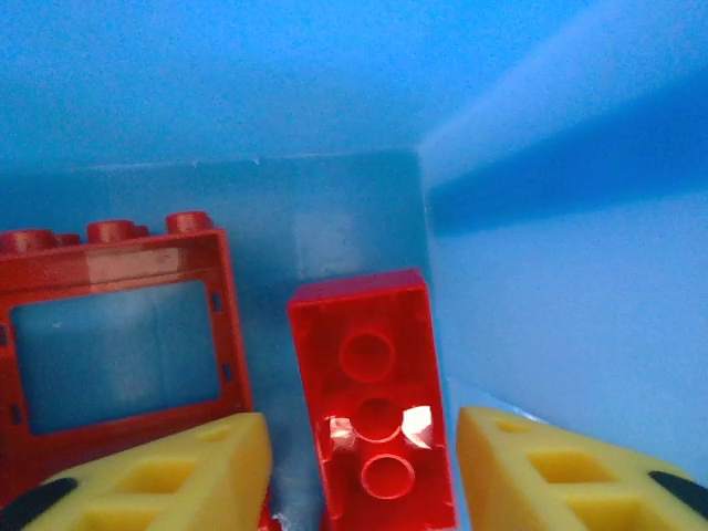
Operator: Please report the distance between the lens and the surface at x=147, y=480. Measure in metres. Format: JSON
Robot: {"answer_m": 0.071}
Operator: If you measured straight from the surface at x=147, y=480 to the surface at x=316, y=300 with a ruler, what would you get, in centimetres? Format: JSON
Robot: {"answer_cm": 4.7}
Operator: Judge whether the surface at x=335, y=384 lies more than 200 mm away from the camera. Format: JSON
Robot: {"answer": false}
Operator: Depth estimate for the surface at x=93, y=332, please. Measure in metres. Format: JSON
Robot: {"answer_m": 0.114}
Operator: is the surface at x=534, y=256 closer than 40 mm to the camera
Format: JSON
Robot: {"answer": false}
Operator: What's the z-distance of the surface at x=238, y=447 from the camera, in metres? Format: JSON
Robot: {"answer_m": 0.076}
